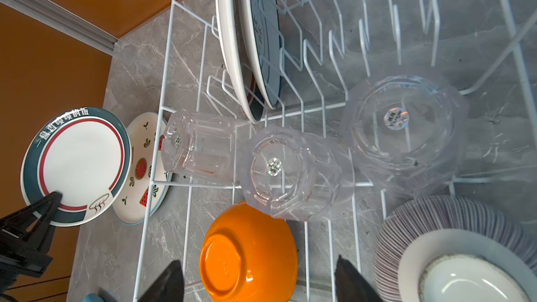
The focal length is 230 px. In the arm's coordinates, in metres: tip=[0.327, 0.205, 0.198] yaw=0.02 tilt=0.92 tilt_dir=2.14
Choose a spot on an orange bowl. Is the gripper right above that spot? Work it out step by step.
Orange bowl: pixel (249, 252)
Where the gripper would land: (357, 234)
Offset right in the image ~ -0.083 m
Offset up in the image ~ -0.013 m
Image right, in the arm's axes = (cos(yaw), sin(yaw)) = (cos(0.02), sin(0.02)) = (1.000, 0.020)
Image up, in the arm's axes = (-sin(yaw), cos(yaw)) = (-0.020, 1.000)
Move = offset right * image right + offset up * image up = -0.083 * (1.000, 0.020) + (-0.013) * (-0.020, 1.000) = (-0.083, -0.015) m
Goal = tip + move = (0.327, 0.205) + (-0.083, -0.015) = (0.244, 0.190) m
Distance to move = sqrt((-0.083)**2 + (-0.015)**2) = 0.084 m
Lined up (within 0.02 m)? 0.084 >= 0.02, so no
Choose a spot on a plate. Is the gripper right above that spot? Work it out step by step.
Plate: pixel (79, 152)
Where the gripper would land: (357, 234)
Offset right in the image ~ -0.412 m
Offset up in the image ~ 0.113 m
Image right, in the arm's axes = (cos(yaw), sin(yaw)) = (cos(0.02), sin(0.02)) = (1.000, 0.020)
Image up, in the arm's axes = (-sin(yaw), cos(yaw)) = (-0.020, 1.000)
Move = offset right * image right + offset up * image up = -0.412 * (1.000, 0.020) + 0.113 * (-0.020, 1.000) = (-0.414, 0.105) m
Goal = tip + move = (0.327, 0.205) + (-0.414, 0.105) = (-0.087, 0.310) m
Distance to move = sqrt((-0.414)**2 + 0.105**2) = 0.427 m
Lined up (within 0.02 m)? 0.427 >= 0.02, so no
